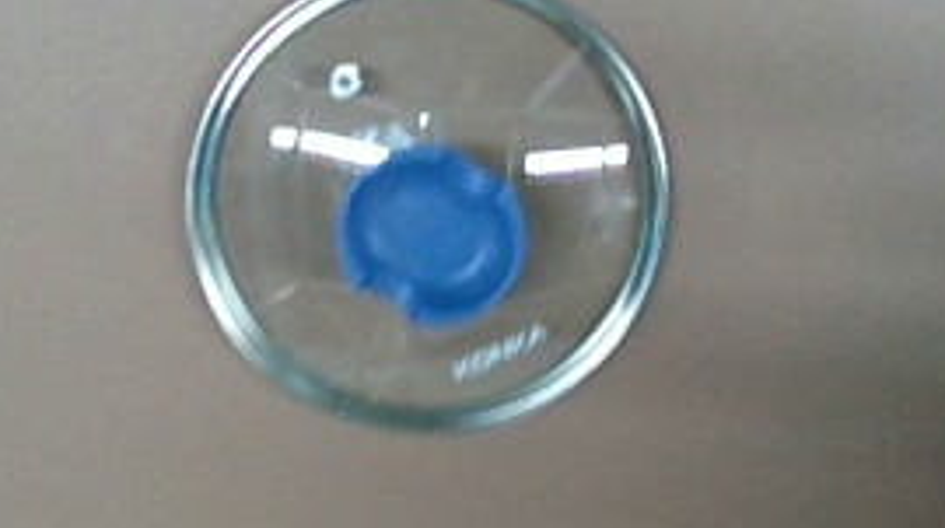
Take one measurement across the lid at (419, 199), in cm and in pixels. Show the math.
True size ≈ 17.4 cm
Edge pixels: (190, 199), (666, 199)
Size in pixels = 666 − 190 = 476 px
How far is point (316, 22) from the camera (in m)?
0.48
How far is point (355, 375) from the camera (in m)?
0.51
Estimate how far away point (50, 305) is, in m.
0.50
